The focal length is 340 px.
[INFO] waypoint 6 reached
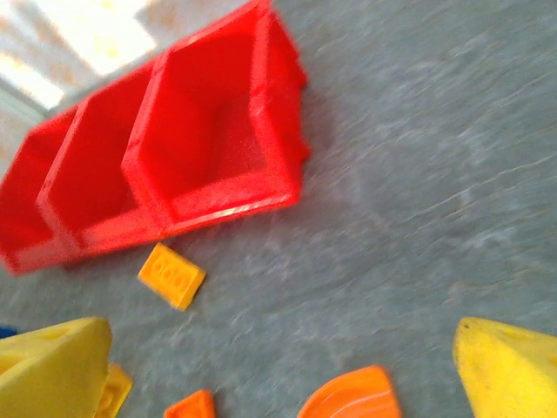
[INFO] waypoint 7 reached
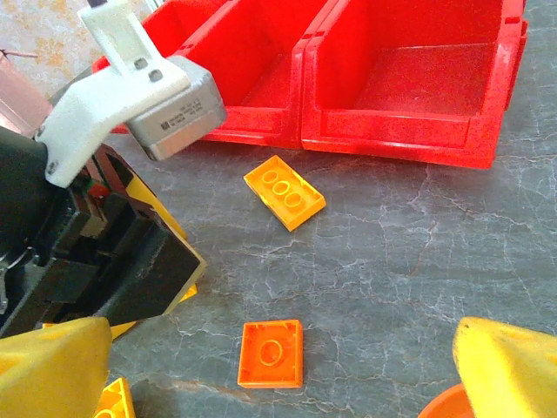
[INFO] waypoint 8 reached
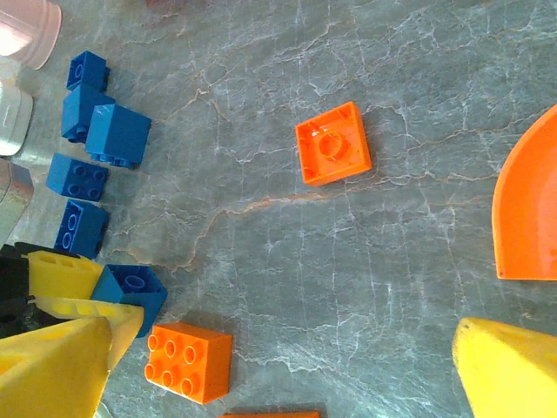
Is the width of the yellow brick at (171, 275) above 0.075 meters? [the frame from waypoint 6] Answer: No.
